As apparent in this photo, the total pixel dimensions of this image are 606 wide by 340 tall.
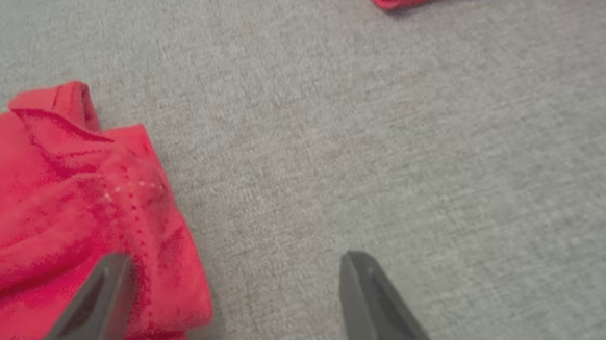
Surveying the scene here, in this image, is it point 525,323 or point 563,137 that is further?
point 563,137

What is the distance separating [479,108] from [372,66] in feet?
0.113

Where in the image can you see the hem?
[172, 292]

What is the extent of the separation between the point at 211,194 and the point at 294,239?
2.7cm

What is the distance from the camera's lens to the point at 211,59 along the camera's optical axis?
17.7 cm

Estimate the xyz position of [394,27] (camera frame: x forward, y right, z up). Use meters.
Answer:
(0.176, 0.028, 0.045)

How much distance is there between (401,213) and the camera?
0.129 metres

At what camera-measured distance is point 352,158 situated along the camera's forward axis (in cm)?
14.1

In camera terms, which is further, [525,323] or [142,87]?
[142,87]

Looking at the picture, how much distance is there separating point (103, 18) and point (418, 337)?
0.186 meters

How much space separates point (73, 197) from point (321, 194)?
61mm

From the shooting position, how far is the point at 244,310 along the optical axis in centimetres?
11.4

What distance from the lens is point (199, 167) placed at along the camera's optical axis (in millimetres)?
144

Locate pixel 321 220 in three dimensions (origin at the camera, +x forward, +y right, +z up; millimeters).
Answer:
(129, 4, -13)

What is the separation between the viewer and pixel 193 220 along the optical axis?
0.132 metres

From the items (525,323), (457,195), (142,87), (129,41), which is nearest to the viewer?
(525,323)

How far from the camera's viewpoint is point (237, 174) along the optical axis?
14.1 centimetres

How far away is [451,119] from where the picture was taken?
148 mm
